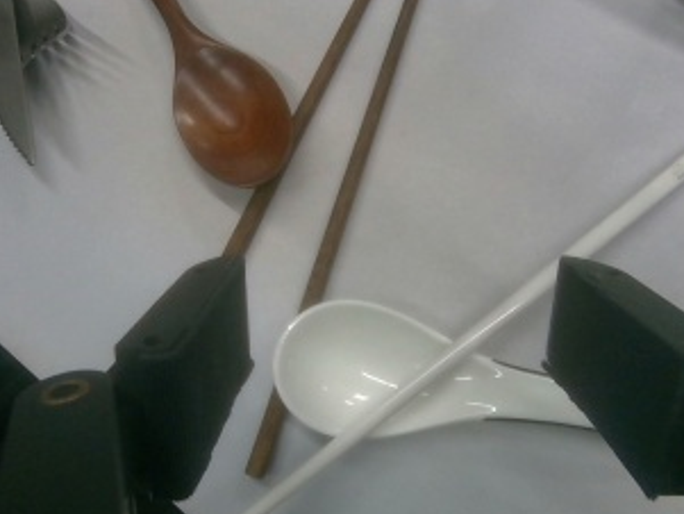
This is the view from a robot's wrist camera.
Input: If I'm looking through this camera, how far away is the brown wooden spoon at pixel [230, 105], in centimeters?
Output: 17.5 cm
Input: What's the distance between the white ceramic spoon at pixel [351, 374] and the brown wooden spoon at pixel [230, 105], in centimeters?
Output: 10.2 cm
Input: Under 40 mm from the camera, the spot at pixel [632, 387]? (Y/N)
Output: N
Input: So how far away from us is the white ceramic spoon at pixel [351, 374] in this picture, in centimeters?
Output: 15.7 cm
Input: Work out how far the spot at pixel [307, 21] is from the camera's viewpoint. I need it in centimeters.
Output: 20.1 cm
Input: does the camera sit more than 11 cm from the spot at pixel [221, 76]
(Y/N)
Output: Y
